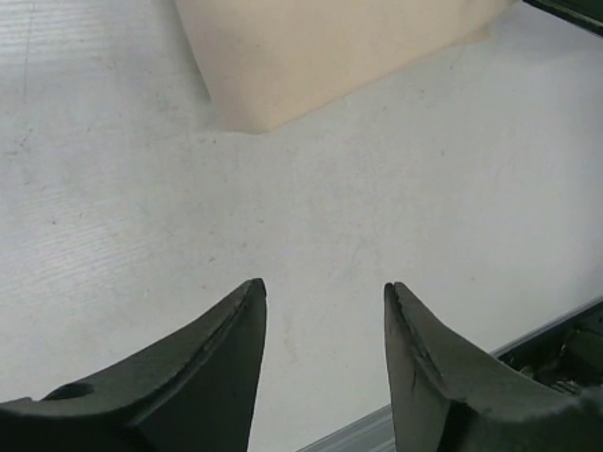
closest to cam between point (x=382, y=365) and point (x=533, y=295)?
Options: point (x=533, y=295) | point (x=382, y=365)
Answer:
point (x=382, y=365)
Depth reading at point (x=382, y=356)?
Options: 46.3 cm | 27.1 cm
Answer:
46.3 cm
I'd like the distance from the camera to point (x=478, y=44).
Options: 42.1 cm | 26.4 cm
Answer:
42.1 cm
